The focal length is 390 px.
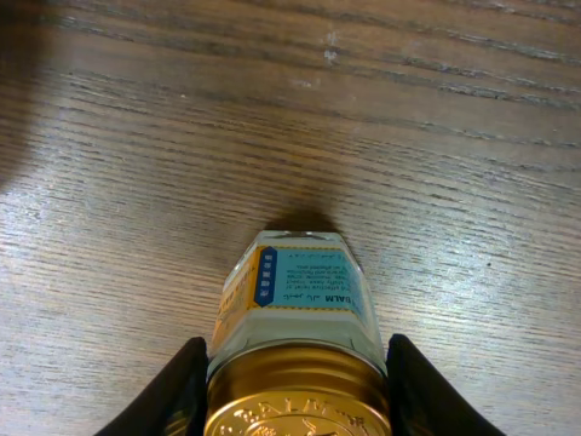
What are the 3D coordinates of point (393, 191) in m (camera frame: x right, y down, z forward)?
(0.028, -0.007, 0.105)

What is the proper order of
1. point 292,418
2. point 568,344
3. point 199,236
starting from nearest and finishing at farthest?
point 292,418
point 199,236
point 568,344

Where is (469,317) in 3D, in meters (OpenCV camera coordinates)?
(0.061, 0.034, 0.131)

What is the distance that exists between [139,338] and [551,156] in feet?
0.461

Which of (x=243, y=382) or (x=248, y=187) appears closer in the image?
(x=243, y=382)

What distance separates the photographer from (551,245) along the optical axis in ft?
0.372

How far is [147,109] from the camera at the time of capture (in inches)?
3.74

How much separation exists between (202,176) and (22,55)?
4.7 cm

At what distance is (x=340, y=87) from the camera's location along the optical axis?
91 mm

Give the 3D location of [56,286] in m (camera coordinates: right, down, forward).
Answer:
(-0.075, 0.022, 0.128)

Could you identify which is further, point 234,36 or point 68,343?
point 68,343

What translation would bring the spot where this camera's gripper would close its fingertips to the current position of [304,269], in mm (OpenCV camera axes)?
(1, -21, 3)

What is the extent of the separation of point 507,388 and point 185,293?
130 mm

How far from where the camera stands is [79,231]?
0.116m

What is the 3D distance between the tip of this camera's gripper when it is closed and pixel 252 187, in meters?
0.045

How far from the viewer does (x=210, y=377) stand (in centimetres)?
8.2

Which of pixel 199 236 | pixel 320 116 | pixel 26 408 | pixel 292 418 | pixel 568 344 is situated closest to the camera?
pixel 292 418

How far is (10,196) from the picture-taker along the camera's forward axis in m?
0.110

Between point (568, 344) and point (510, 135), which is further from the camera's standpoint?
point (568, 344)

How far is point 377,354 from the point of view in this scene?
0.084m

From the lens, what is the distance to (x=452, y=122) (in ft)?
0.310

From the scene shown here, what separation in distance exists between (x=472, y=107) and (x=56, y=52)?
9.6cm

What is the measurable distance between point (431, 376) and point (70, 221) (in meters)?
0.102

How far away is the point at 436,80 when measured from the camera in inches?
3.51

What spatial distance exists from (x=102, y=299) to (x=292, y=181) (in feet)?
0.251

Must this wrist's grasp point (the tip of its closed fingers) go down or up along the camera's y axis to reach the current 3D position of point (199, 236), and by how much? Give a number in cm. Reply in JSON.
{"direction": "up", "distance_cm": 2.8}

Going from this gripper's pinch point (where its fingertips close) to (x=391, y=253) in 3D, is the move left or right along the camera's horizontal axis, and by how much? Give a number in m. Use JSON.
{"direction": "right", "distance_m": 0.028}
